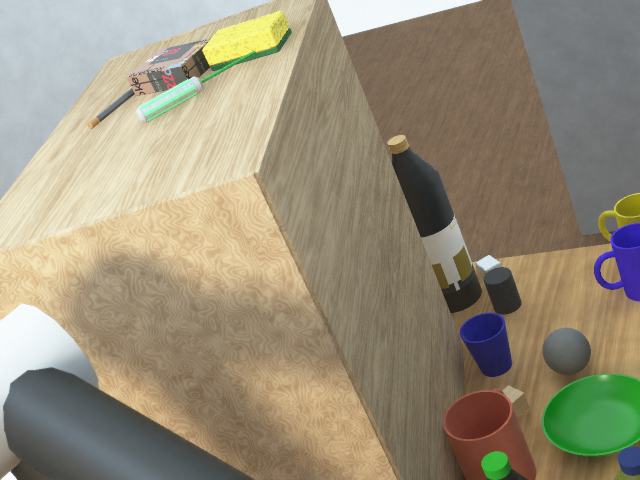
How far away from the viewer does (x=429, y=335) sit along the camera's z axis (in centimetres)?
133.9

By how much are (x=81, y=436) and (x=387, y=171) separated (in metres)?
0.74

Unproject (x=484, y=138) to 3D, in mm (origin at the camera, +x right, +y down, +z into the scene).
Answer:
(700, -432, 4219)

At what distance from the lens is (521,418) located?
1.38m

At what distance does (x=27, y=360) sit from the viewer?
2.530ft

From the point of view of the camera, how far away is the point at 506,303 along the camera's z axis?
62.14 inches

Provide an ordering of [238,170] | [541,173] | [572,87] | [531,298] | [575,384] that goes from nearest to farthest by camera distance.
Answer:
[238,170], [575,384], [531,298], [572,87], [541,173]

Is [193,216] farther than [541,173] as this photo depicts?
No

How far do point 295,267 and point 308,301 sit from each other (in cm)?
3.8

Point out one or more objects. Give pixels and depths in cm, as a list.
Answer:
- cup (490,350): 144.0 cm
- screwdriver (178,94): 107.3 cm

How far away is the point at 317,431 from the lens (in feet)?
3.25

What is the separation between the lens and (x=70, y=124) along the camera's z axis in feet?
3.87

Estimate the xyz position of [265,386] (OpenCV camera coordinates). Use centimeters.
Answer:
(-5.3, 14.3, 96.5)

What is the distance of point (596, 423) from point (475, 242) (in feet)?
7.43

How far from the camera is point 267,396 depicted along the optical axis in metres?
0.97

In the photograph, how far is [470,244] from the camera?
11.669 ft

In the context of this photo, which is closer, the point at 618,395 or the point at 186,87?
the point at 186,87

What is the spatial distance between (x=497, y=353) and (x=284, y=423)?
0.55 metres
